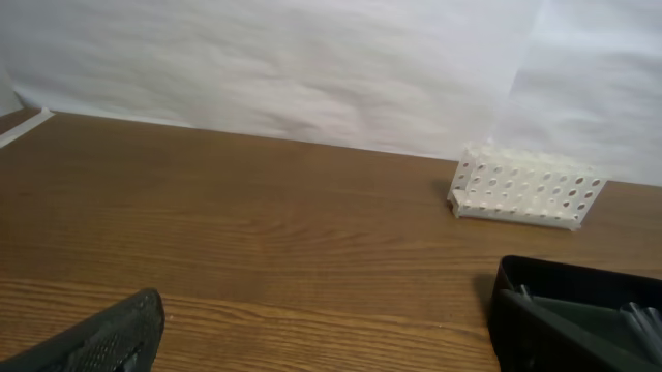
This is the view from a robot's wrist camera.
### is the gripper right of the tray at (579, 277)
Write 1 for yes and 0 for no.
0

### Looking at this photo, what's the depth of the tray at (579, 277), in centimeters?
That's 34.5 centimeters.

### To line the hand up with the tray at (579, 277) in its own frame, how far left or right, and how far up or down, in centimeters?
It's 25.3 centimeters to the right and 16.4 centimeters down.

